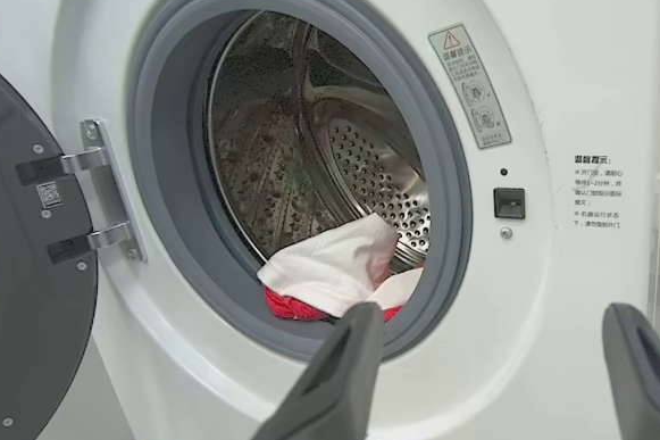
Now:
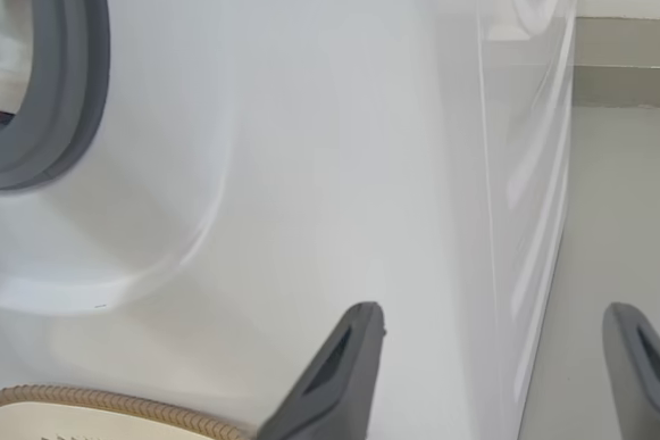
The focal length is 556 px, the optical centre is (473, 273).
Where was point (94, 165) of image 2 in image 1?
[413, 358]
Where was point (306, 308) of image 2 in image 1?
out of view
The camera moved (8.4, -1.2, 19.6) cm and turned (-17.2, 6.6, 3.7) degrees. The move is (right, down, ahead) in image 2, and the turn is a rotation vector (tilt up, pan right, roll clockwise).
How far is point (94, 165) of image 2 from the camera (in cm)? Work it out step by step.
Same point in image 1: (413, 358)
Lens distortion: small
With the camera's turn undone = (413, 358) rotated by (17.2, -6.6, -3.7) degrees = (347, 196)
Disparity in x = 347 - 94 = 253 px
Pixels from centre = 347 - 473 = -126 px
Depth = (focal length · move right - pixels from centre · move ahead) / disparity = (556 · 8.4 - (-126) · 19.6) / 253 = (4670.4 - (-2469.6)) / 253 = 7140 / 253 = 28.2 cm
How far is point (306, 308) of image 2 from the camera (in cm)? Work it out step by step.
Same point in image 1: out of view, so can't triangulate
Estimated depth ≈ 28.0 cm
